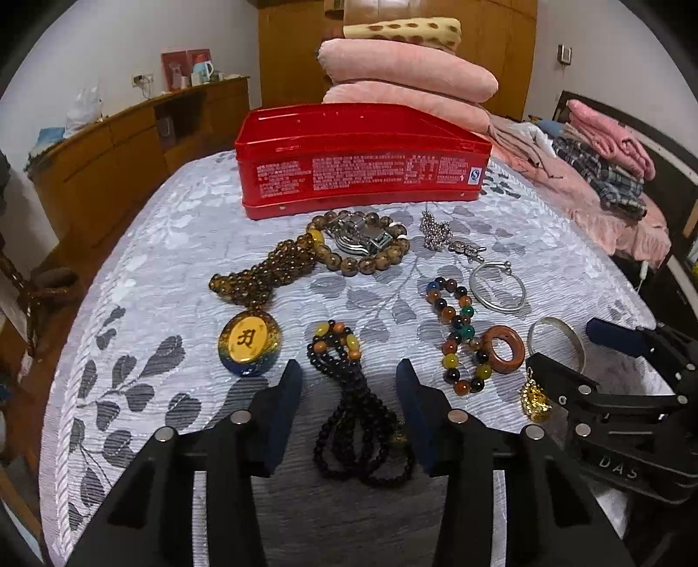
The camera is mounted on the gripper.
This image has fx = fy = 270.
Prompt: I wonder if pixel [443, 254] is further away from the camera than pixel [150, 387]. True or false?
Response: true

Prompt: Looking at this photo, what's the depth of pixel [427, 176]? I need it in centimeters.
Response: 22

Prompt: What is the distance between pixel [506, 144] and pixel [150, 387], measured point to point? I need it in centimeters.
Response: 107

